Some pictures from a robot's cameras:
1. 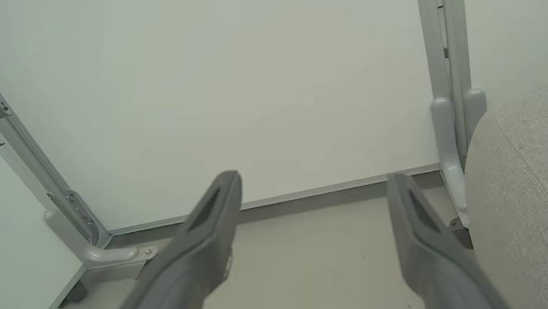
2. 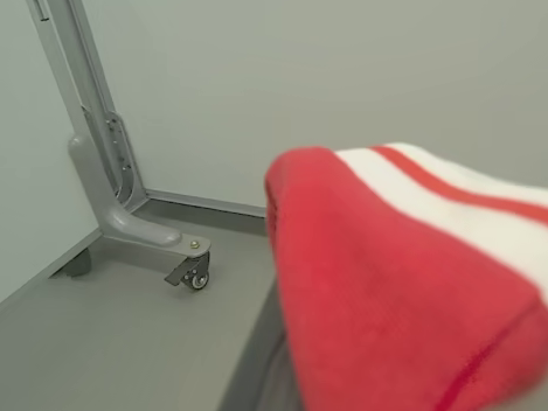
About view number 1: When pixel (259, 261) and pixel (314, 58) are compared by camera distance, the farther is pixel (259, 261).
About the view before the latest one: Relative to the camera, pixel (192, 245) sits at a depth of 8.5 cm.
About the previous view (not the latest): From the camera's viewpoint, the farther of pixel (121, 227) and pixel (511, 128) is pixel (121, 227).
